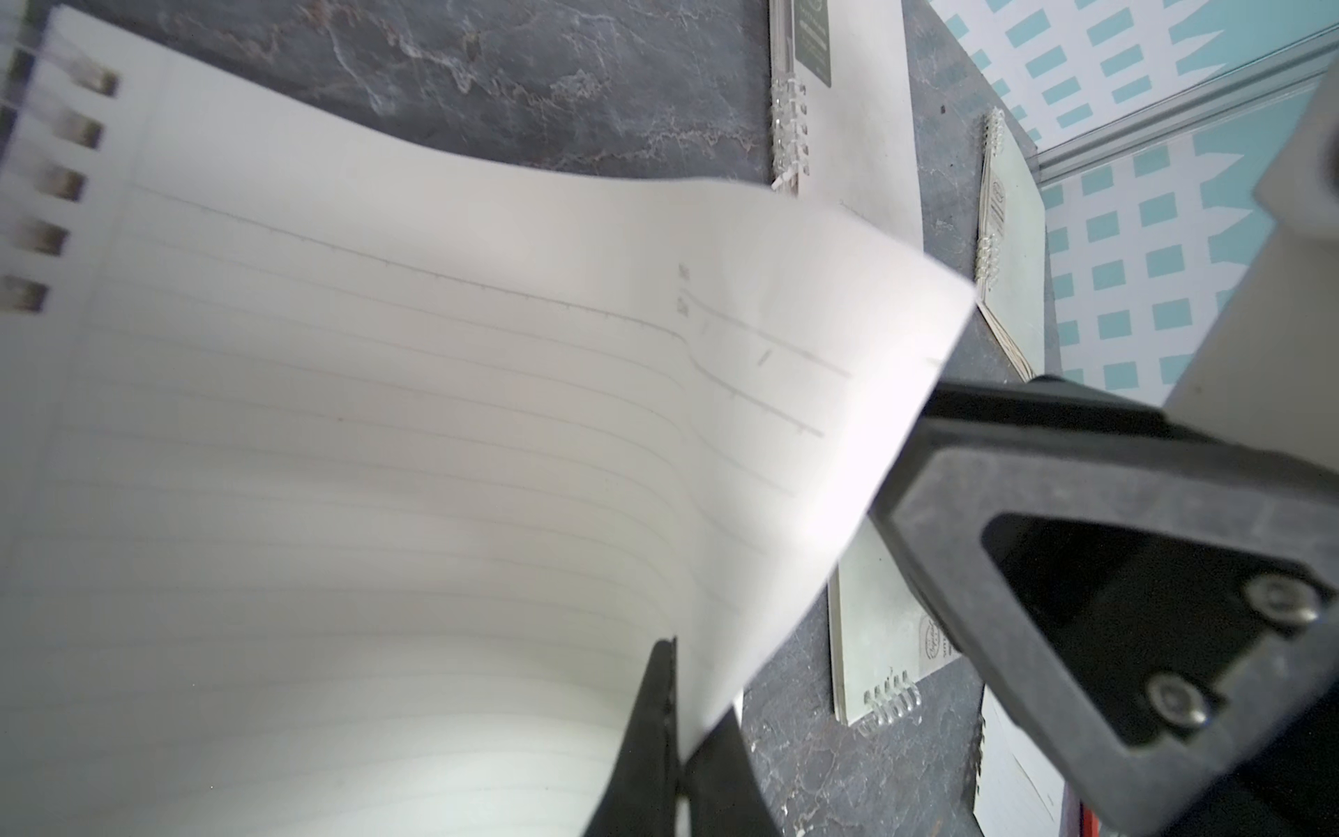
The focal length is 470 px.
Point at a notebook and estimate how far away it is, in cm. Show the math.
Position in the image: (1011, 219)
Edges: (1009, 360), (1012, 134)
Apparent span = sqrt((1012 - 1009)**2 + (360 - 134)**2) = 226 px
Physical span ~ 22.5 cm
Depth = focal length * physical span / apparent span = 470 * 22.5 / 226 = 46.8 cm
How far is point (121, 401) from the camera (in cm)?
8.6
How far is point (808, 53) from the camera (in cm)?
23.1
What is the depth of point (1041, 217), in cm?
50.8
